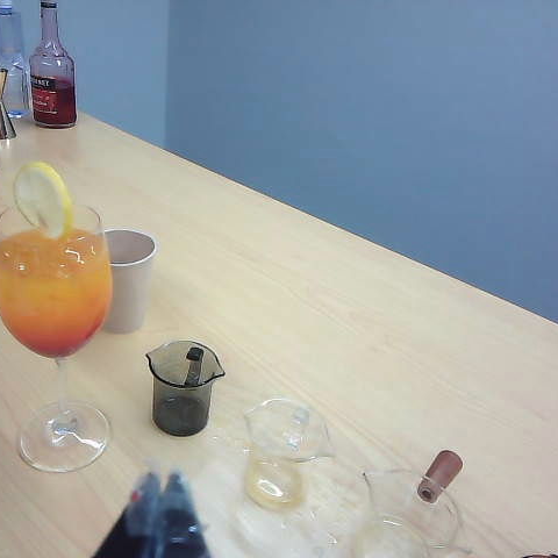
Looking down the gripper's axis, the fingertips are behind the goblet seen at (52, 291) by 8.4 inches.
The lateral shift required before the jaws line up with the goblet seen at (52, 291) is 3.8 inches to the left.
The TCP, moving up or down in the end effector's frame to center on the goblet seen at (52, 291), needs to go 3.9 inches down.
